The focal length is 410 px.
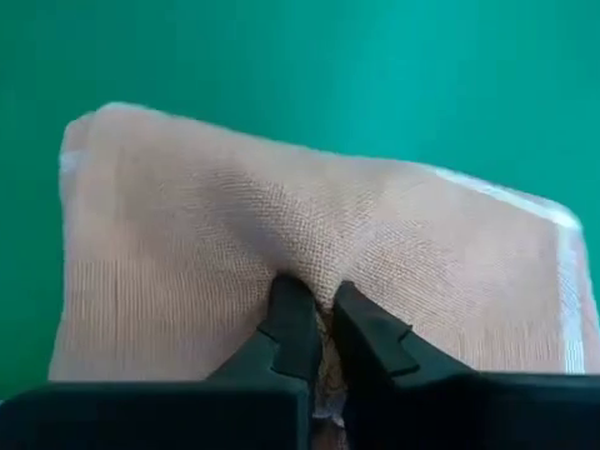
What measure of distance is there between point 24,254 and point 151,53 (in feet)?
0.39

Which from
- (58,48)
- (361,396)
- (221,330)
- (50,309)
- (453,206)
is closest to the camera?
(361,396)

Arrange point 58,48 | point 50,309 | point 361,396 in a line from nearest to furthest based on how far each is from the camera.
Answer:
point 361,396 < point 50,309 < point 58,48

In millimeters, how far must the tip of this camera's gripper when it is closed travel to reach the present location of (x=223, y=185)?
42

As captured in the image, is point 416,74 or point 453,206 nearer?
point 453,206

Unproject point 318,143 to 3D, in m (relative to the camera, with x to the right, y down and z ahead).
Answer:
(0.009, -0.041, 0.202)

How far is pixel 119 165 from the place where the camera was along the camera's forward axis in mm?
126

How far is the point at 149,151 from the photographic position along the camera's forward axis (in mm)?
126

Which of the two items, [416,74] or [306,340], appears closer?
[306,340]

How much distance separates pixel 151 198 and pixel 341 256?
6.1cm

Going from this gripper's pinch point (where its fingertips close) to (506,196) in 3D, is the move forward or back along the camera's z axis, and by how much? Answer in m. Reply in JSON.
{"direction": "forward", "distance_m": 0.040}

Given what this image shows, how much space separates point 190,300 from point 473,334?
8.7 cm

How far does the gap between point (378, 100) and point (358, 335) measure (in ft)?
0.55

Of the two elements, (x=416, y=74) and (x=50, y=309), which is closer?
(x=50, y=309)

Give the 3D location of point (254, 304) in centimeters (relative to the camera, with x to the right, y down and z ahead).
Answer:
(-1.3, 2.2, 11.1)

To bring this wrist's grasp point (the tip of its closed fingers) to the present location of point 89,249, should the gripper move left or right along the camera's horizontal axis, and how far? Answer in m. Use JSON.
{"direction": "left", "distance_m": 0.070}

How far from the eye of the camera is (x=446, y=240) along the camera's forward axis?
0.13 metres

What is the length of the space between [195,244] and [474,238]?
92 mm

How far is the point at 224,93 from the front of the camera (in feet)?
0.68

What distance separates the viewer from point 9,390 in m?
0.16

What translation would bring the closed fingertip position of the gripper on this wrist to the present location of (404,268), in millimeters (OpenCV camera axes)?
(26, -6, 13)

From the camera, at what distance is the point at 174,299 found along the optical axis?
0.12 meters

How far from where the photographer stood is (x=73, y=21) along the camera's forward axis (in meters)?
0.21

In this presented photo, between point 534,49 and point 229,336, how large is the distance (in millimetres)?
241

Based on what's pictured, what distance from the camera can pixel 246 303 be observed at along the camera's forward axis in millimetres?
112

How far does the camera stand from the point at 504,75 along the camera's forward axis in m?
0.23

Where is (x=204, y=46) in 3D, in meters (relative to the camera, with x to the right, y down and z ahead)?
(-0.052, -0.096, 0.214)
